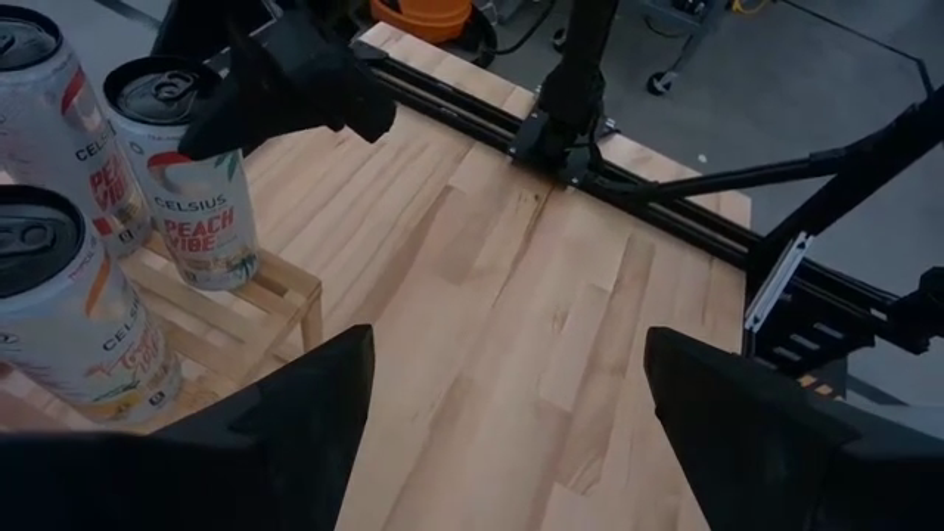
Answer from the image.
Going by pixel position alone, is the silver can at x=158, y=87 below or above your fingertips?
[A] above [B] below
A
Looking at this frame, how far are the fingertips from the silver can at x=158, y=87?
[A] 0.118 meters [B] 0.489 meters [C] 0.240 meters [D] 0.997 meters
C
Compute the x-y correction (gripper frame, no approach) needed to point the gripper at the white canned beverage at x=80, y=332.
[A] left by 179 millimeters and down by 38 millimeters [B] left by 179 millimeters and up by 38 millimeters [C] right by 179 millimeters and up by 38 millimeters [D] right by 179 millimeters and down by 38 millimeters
A
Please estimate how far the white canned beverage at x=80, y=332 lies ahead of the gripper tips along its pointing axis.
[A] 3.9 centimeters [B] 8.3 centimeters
B
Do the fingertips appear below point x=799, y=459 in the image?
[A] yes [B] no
B
